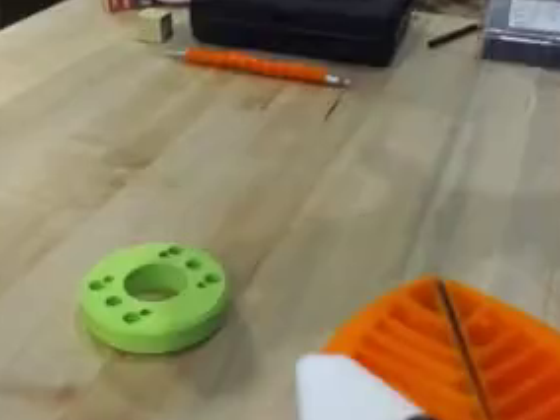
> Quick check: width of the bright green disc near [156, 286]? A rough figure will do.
0.09 m.
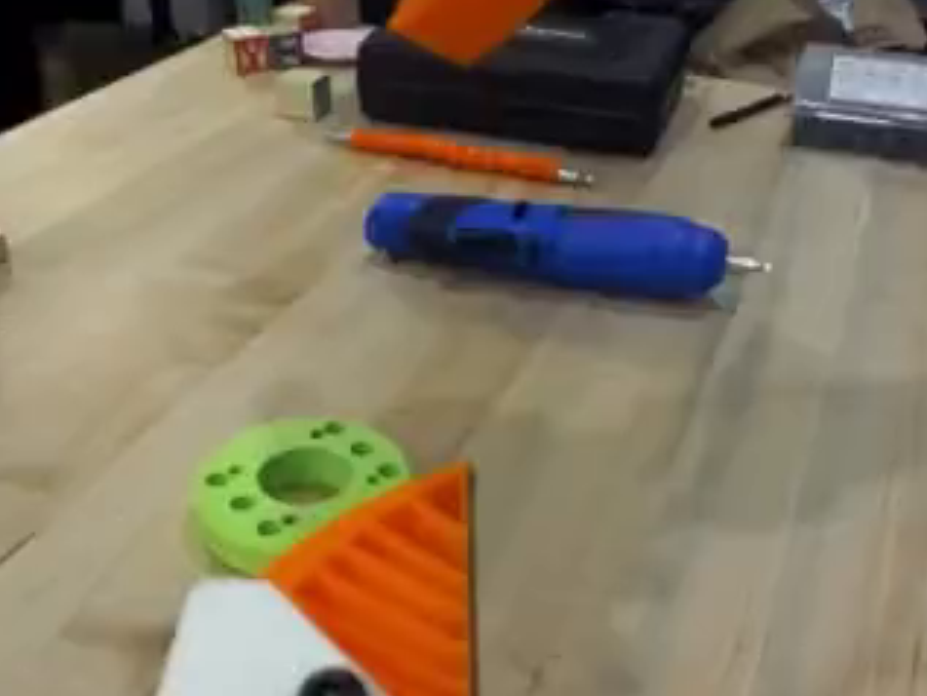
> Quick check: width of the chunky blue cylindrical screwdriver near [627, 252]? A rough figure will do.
0.04 m.
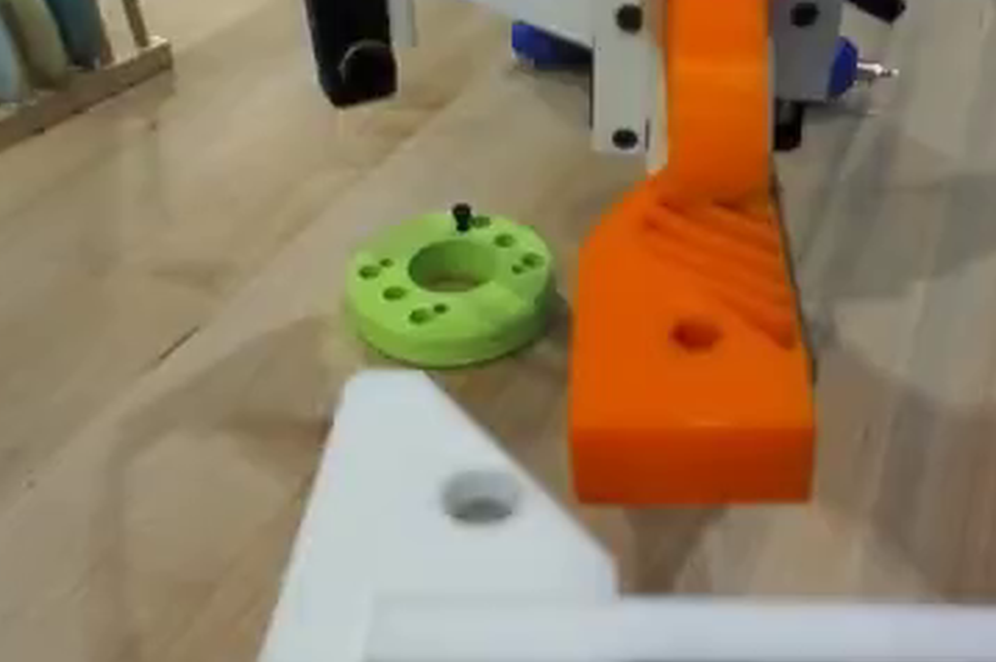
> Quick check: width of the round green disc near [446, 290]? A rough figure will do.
0.09 m.
